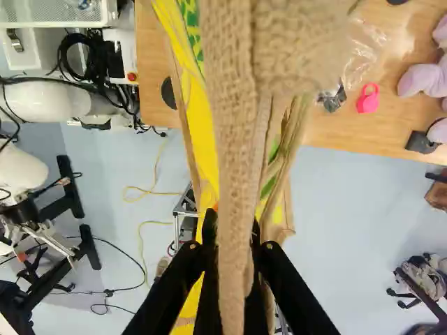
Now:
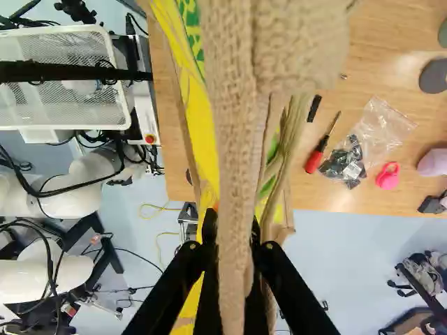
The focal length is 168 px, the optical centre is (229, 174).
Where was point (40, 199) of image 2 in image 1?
[5, 89]
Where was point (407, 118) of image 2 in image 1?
[379, 31]
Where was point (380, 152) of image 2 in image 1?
[357, 71]
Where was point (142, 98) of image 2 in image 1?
[128, 33]
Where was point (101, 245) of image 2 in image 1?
[79, 233]
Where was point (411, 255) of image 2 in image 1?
[410, 257]
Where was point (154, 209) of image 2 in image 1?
[139, 192]
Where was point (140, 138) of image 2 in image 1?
[123, 76]
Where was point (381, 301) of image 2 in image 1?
[381, 314]
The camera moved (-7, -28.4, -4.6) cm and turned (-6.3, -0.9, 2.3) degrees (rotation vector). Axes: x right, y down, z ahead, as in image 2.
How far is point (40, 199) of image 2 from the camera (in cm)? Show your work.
Match in image 1: (5, 89)
Lens distortion: too large to triangulate
Depth by eye ≈ 39.3 cm
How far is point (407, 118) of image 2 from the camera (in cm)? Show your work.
Match in image 1: (379, 31)
Lens distortion: too large to triangulate
Depth by eye ≈ 40.7 cm
